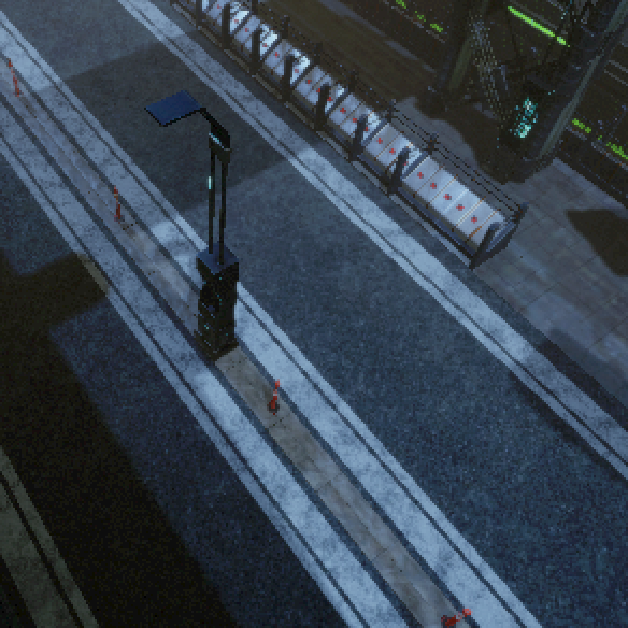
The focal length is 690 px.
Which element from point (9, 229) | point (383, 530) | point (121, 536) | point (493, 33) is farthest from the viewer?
point (493, 33)

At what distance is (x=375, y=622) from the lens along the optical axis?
1014 centimetres

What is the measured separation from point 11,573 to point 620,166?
1366 cm

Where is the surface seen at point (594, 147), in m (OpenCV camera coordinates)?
(5.81, -3.57, 15.21)

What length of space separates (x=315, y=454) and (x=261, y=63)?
9.71 metres

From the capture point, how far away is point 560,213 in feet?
49.3

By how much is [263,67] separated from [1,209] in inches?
281

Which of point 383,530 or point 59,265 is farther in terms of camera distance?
point 59,265

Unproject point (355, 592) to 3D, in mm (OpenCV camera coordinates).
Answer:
(524, 3936, 10312)

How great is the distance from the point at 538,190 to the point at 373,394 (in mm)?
6413

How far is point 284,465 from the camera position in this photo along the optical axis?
441 inches

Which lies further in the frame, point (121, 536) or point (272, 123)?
point (272, 123)

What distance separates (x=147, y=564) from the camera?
10.0 metres

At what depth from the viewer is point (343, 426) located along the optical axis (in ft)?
38.3

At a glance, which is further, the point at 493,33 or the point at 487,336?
the point at 493,33

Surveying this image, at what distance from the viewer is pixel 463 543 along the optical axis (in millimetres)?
10949

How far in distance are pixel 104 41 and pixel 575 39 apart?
10.8m

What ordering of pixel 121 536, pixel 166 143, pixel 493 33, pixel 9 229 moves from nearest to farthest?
pixel 121 536, pixel 9 229, pixel 166 143, pixel 493 33

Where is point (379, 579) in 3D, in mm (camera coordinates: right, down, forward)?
(871, 3801, 10483)

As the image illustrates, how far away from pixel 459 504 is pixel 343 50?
1147 cm

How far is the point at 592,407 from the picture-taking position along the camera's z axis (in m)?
12.6

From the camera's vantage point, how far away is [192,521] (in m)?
10.5

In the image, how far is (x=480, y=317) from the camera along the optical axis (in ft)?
43.6
